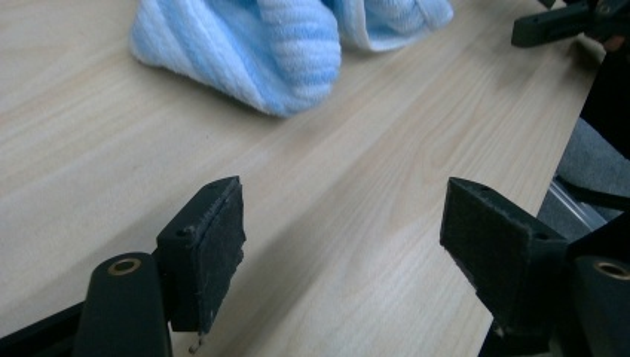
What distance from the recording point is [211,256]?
7.5 centimetres

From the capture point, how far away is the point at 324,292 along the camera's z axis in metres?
0.140

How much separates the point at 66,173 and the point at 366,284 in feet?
0.436

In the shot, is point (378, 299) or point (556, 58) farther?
point (556, 58)

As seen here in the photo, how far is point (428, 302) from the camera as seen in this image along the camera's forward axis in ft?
0.506

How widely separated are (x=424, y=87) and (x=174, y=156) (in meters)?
0.163

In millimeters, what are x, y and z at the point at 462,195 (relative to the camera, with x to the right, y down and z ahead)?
(42, 5, 91)

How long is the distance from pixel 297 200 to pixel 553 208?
46.90 inches

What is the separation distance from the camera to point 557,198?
1.064 metres

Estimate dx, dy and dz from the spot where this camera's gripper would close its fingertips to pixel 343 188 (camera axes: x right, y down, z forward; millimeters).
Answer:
(5, -3, 50)

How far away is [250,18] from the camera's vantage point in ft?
0.519

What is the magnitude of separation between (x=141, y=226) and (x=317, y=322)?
3.17 inches

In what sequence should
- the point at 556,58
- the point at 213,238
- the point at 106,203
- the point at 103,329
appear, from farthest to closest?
the point at 556,58 > the point at 106,203 > the point at 213,238 > the point at 103,329

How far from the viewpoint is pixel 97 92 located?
0.464 ft

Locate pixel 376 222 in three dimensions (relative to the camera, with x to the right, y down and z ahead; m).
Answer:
(0.031, 0.022, 0.162)

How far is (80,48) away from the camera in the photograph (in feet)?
0.482

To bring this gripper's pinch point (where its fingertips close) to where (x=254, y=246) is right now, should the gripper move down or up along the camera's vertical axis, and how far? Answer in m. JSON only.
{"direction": "down", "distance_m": 0.021}

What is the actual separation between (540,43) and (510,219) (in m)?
0.219

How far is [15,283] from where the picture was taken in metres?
0.108

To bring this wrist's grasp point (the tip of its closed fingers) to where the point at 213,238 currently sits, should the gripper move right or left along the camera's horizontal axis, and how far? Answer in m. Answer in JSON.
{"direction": "left", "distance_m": 0.034}

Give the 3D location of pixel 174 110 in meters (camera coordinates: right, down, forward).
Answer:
(-0.066, -0.032, 0.150)

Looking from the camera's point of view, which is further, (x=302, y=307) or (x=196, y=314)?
(x=302, y=307)

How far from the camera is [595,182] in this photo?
3.712ft

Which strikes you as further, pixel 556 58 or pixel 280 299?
pixel 556 58

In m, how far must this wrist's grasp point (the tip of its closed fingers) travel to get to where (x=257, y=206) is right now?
0.048

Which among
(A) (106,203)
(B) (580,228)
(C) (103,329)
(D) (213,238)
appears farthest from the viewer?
(B) (580,228)

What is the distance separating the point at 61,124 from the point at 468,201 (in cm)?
15.5
